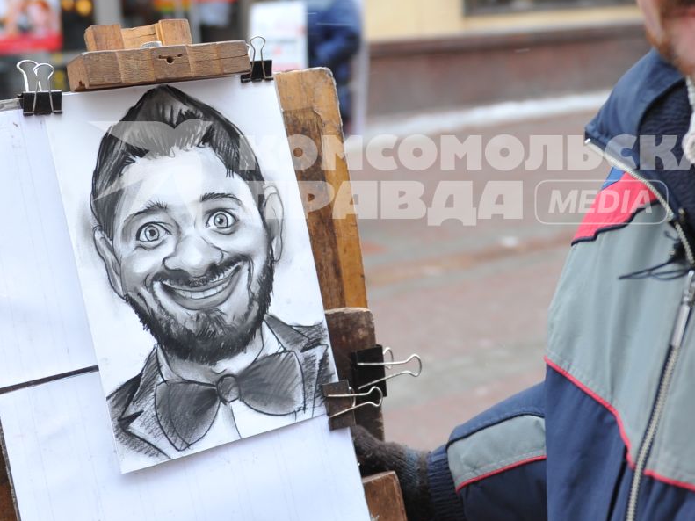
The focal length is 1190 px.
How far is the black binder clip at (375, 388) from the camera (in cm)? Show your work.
Endpoints: (329, 427), (418, 355)
Physical size ≈ 17.6 cm
Apparent size = √((418 − 329)² + (427 − 355)²) = 114 px
Depth = focal length × physical size / apparent size = 1190 × 17.6 / 114 = 183.7 cm
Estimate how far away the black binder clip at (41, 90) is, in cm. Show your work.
Endpoints: (38, 61), (38, 115)
Physical size ≈ 7.3 cm
Apparent size = 115 − 61 = 54 px
Depth = focal length × physical size / apparent size = 1190 × 7.3 / 54 = 160.9 cm
